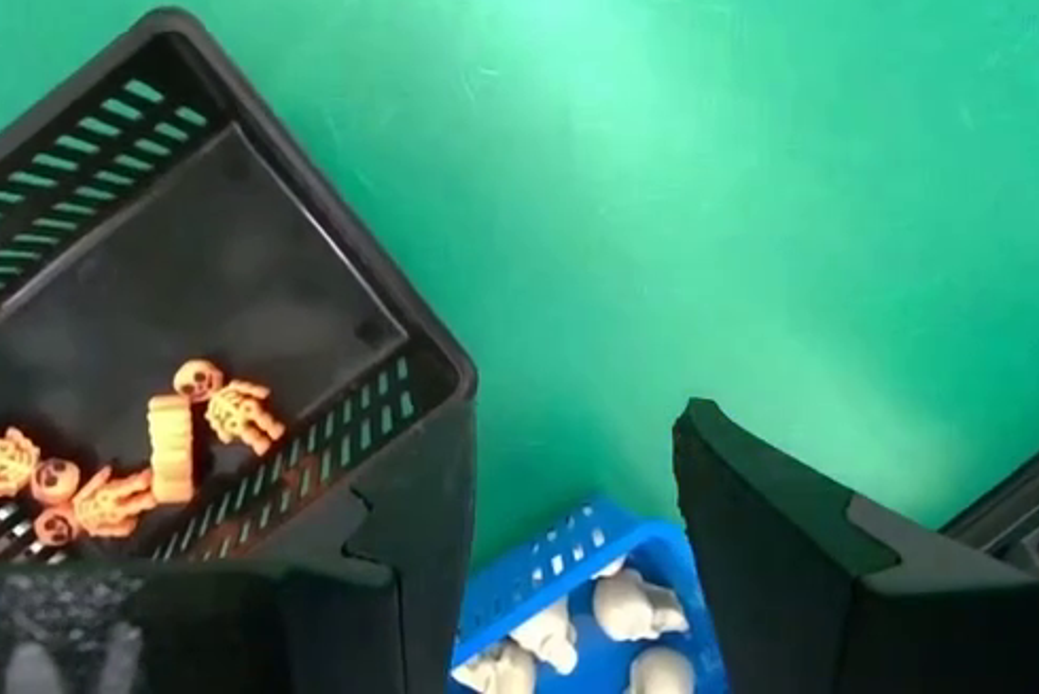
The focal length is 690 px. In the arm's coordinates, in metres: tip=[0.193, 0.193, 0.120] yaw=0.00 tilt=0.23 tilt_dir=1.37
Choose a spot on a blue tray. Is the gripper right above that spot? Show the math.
Blue tray: at (514, 597)
Going straight down, the gripper lands at: (532, 324)
Offset right in the picture ≈ -0.008 m
Offset up in the picture ≈ -0.069 m
Picture right, in the arm's axes = (cos(yaw), sin(yaw)) = (cos(0.00), sin(0.00)) = (1.000, 0.000)
Picture up, in the arm's axes = (-sin(yaw), cos(yaw)) = (0.000, 1.000)
Move = offset right · picture right + offset up · picture up = -0.008 · (1.000, 0.000) + (-0.069) · (0.000, 1.000) = (-0.008, -0.069) m
Target = tip + move = (0.193, 0.193) + (-0.008, -0.069) = (0.185, 0.124) m
Distance to move = √((-0.008)² + (-0.069)²) = 0.069 m
Lined up (within 0.02 m)? 0.069 ≥ 0.02, so no
